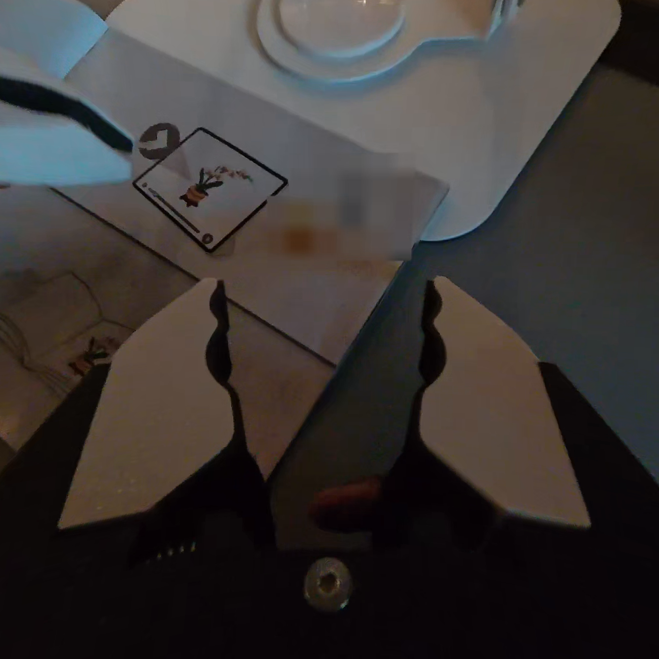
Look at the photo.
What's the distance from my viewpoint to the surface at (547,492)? 0.065 m
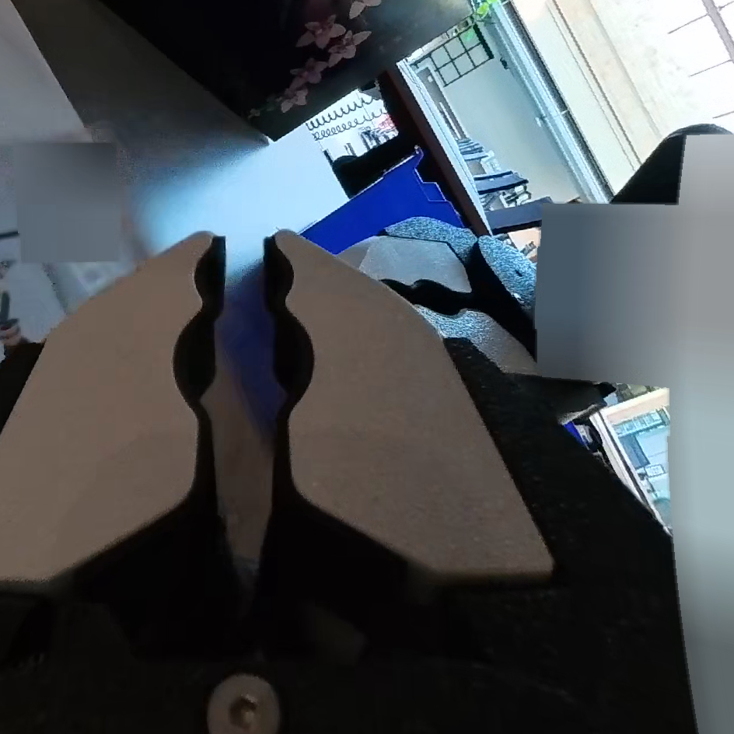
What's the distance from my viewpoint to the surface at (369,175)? 1.772 m
